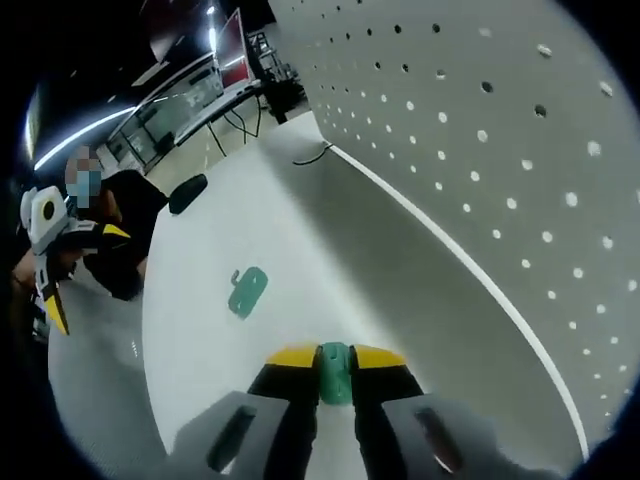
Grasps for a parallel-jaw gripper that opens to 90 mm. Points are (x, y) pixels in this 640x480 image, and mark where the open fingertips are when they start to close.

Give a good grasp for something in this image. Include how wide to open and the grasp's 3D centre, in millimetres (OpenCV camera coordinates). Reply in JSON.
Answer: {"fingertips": [[237, 279], [274, 301]], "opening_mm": 51, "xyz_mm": [-70, 39, 177]}

